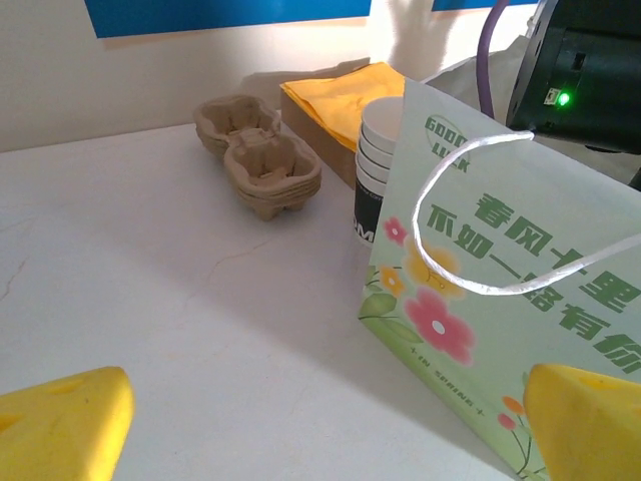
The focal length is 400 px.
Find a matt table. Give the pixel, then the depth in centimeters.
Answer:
[150,261], 44.3 centimeters

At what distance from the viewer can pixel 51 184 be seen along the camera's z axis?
51.6 cm

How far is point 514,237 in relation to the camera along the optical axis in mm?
207

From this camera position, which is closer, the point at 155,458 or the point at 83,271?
the point at 155,458

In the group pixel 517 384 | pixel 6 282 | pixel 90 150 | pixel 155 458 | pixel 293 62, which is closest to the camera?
pixel 517 384

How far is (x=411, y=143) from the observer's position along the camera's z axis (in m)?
0.241

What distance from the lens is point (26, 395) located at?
0.077 metres

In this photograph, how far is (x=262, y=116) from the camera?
1.792 ft

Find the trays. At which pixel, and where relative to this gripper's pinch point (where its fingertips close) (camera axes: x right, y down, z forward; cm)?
(262, 158), offset (-7.6, -13.8, 40.8)

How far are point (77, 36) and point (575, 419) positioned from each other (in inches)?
25.61

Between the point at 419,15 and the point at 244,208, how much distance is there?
0.486m

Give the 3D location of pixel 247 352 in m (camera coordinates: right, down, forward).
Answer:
(-0.070, 0.108, 0.378)

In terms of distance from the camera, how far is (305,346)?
38.7cm

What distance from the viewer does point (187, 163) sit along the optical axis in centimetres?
56.2

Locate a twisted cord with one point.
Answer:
[501, 291]

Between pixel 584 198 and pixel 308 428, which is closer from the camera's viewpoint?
pixel 584 198

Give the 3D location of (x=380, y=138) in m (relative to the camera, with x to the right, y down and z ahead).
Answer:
(0.054, -0.093, 0.361)

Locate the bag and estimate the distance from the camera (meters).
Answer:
(521, 230), 0.202 meters

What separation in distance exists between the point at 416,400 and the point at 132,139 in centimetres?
53.2

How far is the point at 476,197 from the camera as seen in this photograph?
0.216 metres

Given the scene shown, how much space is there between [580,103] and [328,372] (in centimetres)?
29.4
